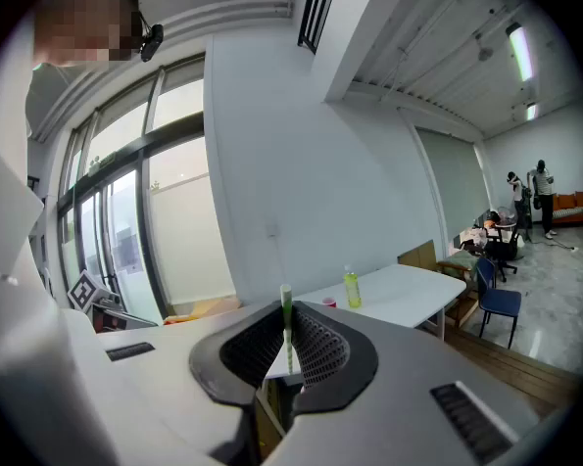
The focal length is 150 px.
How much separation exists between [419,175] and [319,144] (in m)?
1.212

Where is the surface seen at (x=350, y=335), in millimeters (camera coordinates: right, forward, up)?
(29, 63, -51)

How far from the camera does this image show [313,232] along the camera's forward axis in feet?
3.616

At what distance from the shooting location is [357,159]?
1177mm

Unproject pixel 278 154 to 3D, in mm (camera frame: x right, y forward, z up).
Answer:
(-100, 1085, 627)

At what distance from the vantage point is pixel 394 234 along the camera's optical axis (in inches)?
47.41

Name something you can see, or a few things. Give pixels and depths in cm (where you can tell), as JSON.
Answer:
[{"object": "straw", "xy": [287, 317], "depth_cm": 10.2}, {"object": "cup", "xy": [329, 302]}]

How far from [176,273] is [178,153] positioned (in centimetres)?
133.7

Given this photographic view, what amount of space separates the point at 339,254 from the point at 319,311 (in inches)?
43.29

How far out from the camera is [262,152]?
106.9 cm

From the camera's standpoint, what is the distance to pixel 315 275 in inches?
43.14

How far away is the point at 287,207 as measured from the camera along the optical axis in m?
1.083

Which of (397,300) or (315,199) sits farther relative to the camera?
(315,199)

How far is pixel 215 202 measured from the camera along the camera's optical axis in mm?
1003

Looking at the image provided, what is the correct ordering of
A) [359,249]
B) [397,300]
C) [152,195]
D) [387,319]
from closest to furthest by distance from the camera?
1. [387,319]
2. [397,300]
3. [359,249]
4. [152,195]

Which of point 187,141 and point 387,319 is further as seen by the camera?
point 187,141

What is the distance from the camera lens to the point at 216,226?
1320mm

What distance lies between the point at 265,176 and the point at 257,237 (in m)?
0.463
